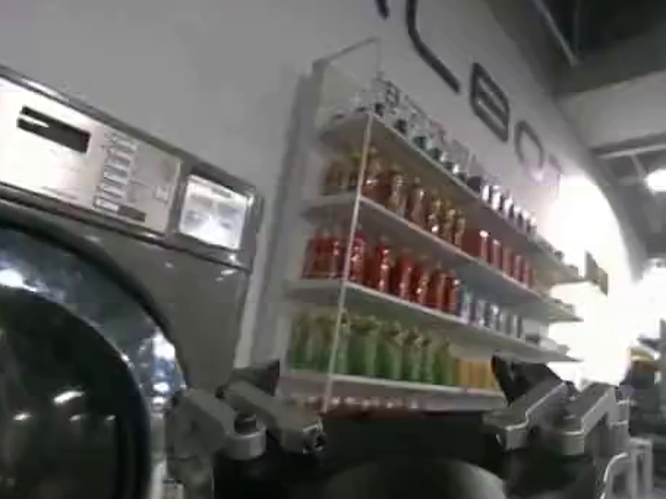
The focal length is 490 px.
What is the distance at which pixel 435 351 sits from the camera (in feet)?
7.604

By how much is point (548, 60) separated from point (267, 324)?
3.901 m

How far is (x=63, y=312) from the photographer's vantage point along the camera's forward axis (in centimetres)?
57.6

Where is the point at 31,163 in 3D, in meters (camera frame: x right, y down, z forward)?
(-0.330, -0.095, 0.553)

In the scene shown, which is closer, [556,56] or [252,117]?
[252,117]

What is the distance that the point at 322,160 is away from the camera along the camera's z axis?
2.075 m

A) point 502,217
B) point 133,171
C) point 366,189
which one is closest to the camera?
point 133,171

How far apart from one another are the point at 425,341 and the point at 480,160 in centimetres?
161.4

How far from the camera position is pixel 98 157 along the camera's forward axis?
605 mm

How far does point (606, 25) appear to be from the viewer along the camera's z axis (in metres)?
4.313

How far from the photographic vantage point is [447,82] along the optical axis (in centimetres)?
302.1

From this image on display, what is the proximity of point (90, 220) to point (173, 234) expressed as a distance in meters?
0.111

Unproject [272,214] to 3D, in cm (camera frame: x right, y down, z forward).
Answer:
(-24.1, -14.2, 200.2)

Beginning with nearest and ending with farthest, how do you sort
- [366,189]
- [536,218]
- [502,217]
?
[366,189], [502,217], [536,218]

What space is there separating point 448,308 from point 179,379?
1918mm

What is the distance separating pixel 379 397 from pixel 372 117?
3.813 ft

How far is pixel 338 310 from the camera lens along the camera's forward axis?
5.724 feet

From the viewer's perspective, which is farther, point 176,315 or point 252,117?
point 252,117

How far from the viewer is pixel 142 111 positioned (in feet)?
5.370

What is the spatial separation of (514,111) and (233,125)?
2.708 meters

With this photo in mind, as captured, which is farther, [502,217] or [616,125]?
[616,125]

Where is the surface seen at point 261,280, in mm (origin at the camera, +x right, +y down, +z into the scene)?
(-292, 127, 2026)

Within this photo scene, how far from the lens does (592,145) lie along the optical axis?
5106 millimetres
